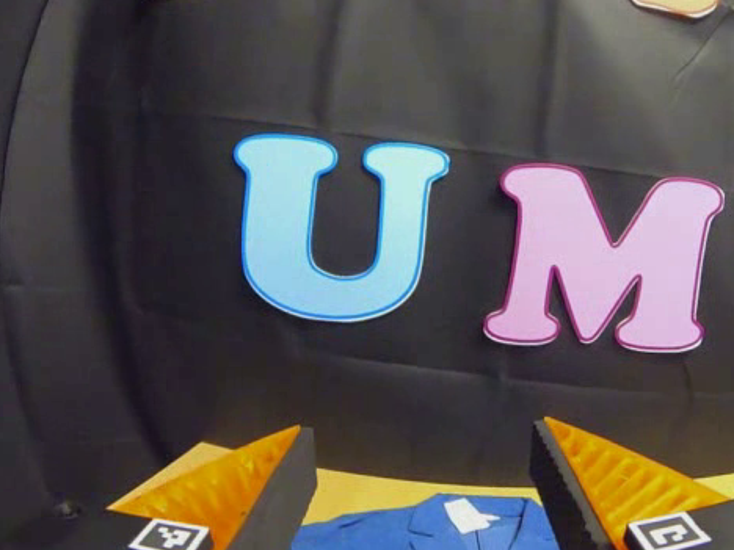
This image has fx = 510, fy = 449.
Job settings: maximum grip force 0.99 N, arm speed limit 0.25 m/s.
how far away is the point at column 355, row 499 from the camera in this shot
In centimetres, please.
Answer: 74.7
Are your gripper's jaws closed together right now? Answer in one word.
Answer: No
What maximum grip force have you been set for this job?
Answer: My maximum grip force is set to 0.99 N.
How far from the point at column 355, row 499 is the surface at column 217, row 171 in centimetres?
Answer: 64.4
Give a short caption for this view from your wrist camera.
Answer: Gripper over a blue garment
What's the 3D distance the surface at column 278, row 412 to the surface at column 610, row 19 in centimetres?
Answer: 93.4
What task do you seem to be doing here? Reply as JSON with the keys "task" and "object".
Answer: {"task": "handling or folding clothing", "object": "blue garment"}
Depth estimate for the surface at column 298, row 126, please. In centimetres, please.
Answer: 75.2
